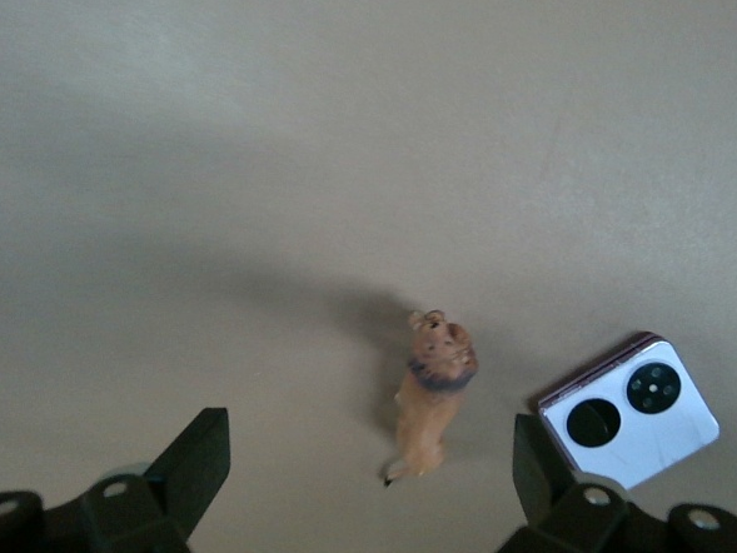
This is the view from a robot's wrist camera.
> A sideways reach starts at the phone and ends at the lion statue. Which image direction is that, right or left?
left
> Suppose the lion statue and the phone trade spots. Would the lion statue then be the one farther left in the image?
no
